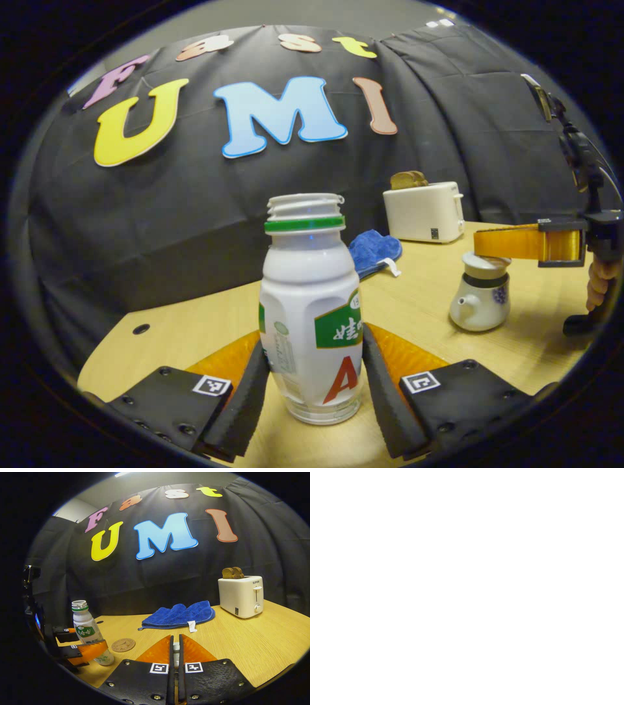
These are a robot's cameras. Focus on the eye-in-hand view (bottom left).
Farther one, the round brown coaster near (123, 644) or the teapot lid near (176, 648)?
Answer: The round brown coaster
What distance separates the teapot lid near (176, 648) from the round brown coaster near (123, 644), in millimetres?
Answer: 255 mm
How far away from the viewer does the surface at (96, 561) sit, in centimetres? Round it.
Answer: 66 cm
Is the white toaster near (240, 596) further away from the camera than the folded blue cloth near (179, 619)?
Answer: No
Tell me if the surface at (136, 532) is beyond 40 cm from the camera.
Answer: Yes
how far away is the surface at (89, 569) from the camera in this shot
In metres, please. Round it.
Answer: 0.68 m
